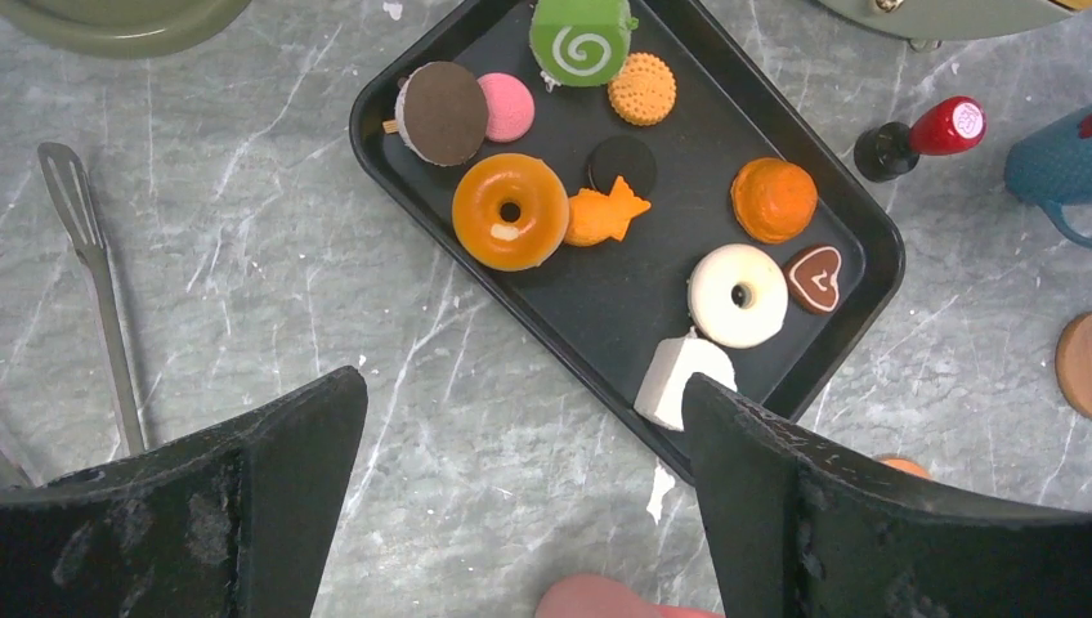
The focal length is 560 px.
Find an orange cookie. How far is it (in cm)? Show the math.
Location: (643, 86)
Opposite edges: (624, 119), (664, 62)
Span in pixels = sqrt((664 - 624)**2 + (119 - 62)**2) = 70 px
Real span ~ 4.9 cm
Distance = focal length * real span / span in pixels = 560 * 4.9 / 70 = 39.2 cm
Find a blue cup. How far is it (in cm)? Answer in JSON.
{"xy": [1048, 166], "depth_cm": 41.5}
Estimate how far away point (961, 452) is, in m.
0.430
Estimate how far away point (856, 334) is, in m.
0.386
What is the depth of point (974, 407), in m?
0.435
